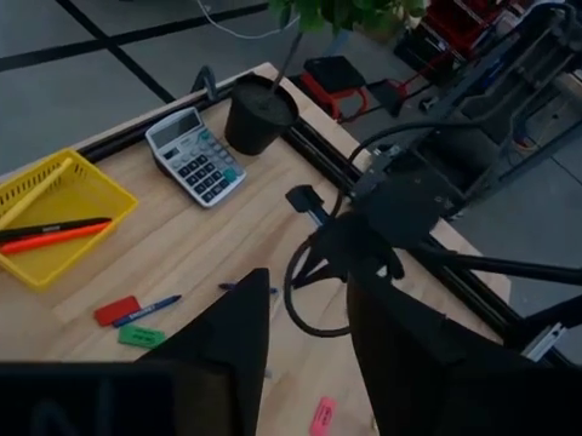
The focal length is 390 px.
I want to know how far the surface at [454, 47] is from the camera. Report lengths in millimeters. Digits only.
3688
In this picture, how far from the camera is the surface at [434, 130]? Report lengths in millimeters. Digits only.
411
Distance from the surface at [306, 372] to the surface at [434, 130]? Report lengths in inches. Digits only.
13.6
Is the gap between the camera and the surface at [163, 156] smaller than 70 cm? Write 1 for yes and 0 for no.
1
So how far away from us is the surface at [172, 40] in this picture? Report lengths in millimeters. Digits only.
2237
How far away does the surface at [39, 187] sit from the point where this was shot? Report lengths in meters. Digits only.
0.443
